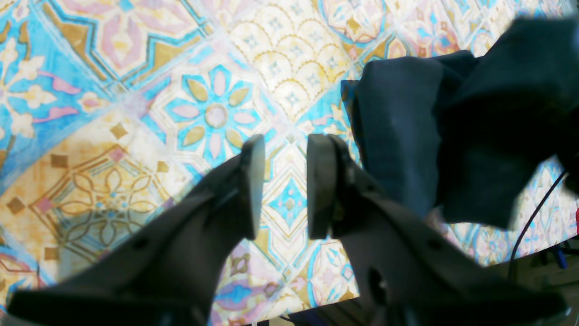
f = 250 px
How far into the scene is point (x=44, y=171), counting from the camera (millimeters)? Format: JSON -> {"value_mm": 136}
What's the camera depth reading for point (x=206, y=16) (millimeters)? Format: JSON -> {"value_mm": 177}
How far is point (x=44, y=171) from point (x=378, y=131) (millimeters)? Format: JSON -> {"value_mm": 233}
How far back from the lens is point (x=158, y=26) (millimeters)? Format: JSON -> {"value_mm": 163}
Please report the distance between the lens and point (x=56, y=119). Report lengths in millimeters. Format: JSON -> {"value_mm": 139}
Tell me the distance from the viewpoint to point (x=372, y=112). Report lengths in millimeters. Format: JSON -> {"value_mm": 219}
